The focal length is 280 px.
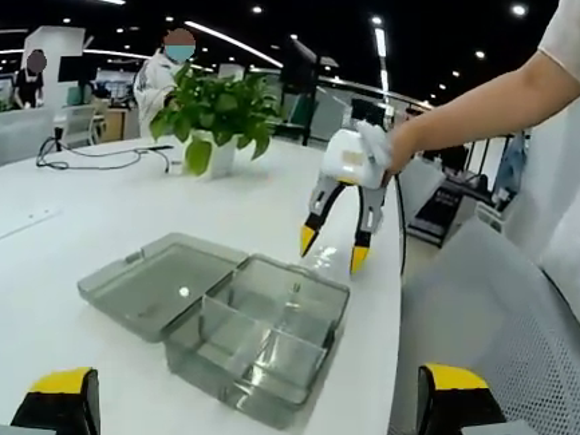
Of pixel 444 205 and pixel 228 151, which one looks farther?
pixel 444 205

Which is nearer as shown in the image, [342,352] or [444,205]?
[342,352]

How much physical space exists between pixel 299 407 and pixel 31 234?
0.447 metres

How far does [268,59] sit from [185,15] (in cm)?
193.1

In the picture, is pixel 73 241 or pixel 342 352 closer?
pixel 342 352

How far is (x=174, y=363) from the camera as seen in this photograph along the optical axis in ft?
0.603

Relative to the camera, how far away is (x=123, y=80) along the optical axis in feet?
13.848

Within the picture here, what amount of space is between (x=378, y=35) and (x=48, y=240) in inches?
194.63

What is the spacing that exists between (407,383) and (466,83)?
5.795m

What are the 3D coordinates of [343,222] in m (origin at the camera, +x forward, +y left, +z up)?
(0.624, -0.120, -0.011)

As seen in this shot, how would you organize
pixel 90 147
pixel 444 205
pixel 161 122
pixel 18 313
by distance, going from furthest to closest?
pixel 444 205, pixel 90 147, pixel 161 122, pixel 18 313

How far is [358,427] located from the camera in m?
0.179

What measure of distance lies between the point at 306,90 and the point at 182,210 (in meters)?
1.749

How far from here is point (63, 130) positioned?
195.1 centimetres

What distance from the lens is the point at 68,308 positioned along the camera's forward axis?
0.212 metres

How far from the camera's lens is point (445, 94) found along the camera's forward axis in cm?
488.6

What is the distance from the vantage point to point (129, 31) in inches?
155.46

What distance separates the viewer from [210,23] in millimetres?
4126

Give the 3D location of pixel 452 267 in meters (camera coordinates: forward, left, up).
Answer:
(0.335, -0.223, -0.060)

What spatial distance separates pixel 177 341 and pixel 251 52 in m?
6.001

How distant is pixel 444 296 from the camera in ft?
1.020

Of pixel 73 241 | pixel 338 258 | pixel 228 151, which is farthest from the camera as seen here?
pixel 228 151

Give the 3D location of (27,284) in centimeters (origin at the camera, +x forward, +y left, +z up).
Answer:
(21.5, 30.4, -7.0)
